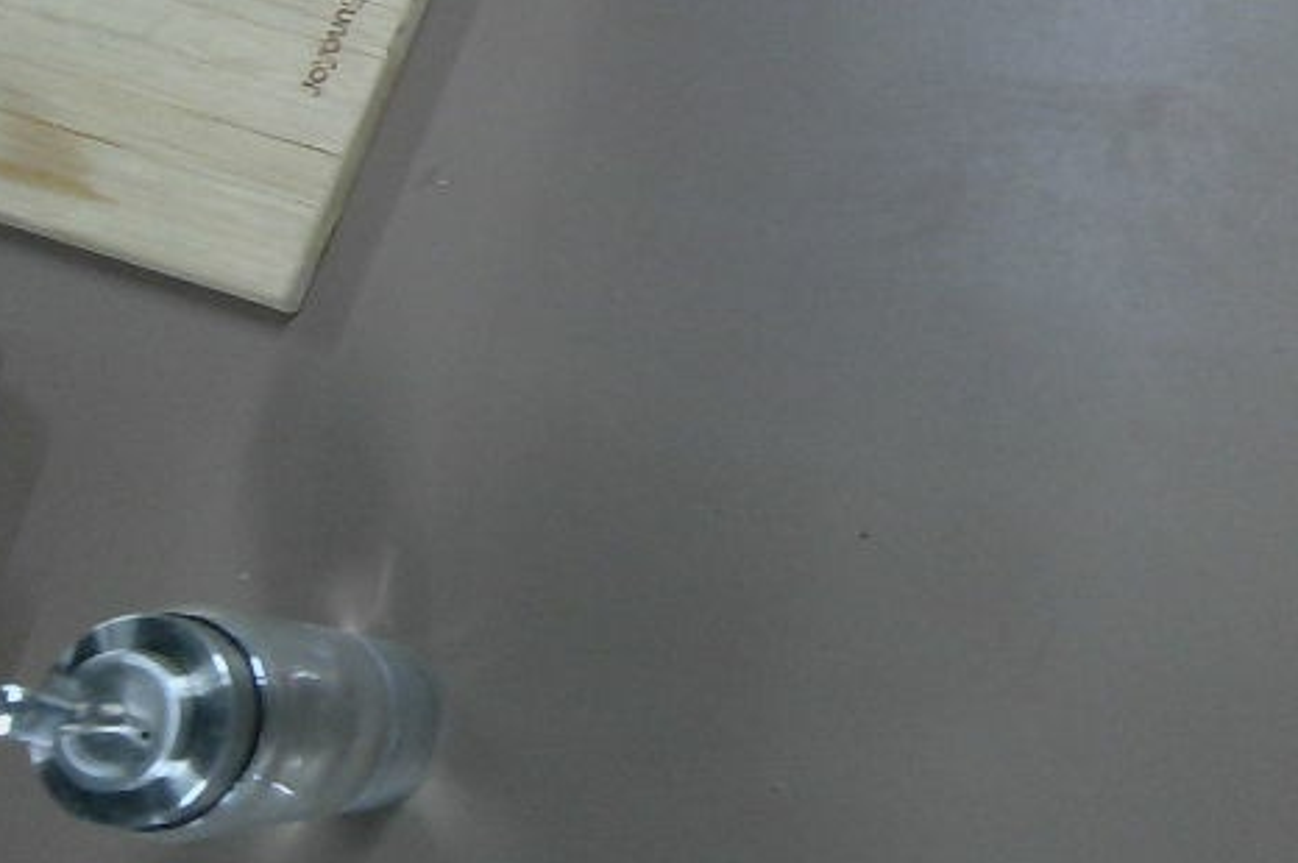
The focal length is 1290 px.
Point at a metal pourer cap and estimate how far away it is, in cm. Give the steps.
Pixel: (140, 727)
Edges: (70, 650), (224, 792)
Apparent span = √((224 - 70)² + (792 - 650)²) = 209 px
Physical span ≈ 5.1 cm
Depth = focal length · physical span / apparent span = 1290 · 5.1 / 209 = 31.5 cm
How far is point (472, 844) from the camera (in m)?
0.457
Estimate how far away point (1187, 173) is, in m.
0.510
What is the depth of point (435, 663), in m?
0.474
